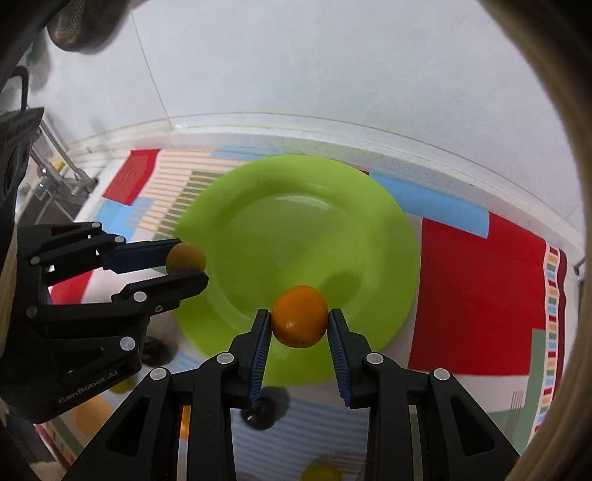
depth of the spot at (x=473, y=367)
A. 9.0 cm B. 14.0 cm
B
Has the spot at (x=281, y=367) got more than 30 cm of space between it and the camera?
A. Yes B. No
B
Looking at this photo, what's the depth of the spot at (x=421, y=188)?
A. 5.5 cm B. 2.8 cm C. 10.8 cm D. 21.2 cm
D
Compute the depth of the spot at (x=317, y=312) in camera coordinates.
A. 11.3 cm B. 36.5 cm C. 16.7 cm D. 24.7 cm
A
